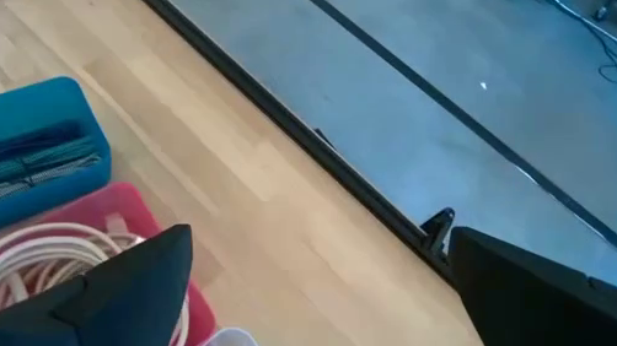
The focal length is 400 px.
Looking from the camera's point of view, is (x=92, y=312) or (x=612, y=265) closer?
(x=92, y=312)

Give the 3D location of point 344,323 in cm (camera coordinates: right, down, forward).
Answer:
(4.2, 17.6, 46.8)

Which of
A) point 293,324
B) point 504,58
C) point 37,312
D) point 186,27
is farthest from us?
point 504,58

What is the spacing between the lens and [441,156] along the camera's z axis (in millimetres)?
1762

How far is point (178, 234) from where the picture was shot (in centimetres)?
9.6

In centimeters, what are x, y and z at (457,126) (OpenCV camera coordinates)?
(68.3, -21.2, 187.1)

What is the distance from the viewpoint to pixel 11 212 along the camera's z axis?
0.385 metres

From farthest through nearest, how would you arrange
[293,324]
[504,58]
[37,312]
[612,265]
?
[504,58]
[612,265]
[293,324]
[37,312]

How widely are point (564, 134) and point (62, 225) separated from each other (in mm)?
2264

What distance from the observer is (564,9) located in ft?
8.432

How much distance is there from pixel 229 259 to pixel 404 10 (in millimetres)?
2071

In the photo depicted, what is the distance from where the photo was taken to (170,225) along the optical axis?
466 mm

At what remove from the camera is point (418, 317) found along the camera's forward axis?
49.6 cm

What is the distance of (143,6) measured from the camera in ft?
1.999

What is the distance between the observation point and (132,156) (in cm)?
49.2

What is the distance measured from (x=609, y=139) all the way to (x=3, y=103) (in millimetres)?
2525

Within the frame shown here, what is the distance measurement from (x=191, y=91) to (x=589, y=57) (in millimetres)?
2652

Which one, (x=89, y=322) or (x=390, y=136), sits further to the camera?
(x=390, y=136)

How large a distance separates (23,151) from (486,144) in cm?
182.6

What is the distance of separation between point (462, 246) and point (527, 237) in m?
1.815

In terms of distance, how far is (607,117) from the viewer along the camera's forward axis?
2.193m

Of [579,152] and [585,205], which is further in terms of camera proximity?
[579,152]

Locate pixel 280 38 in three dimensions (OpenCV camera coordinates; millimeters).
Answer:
(-130, -622, 1843)
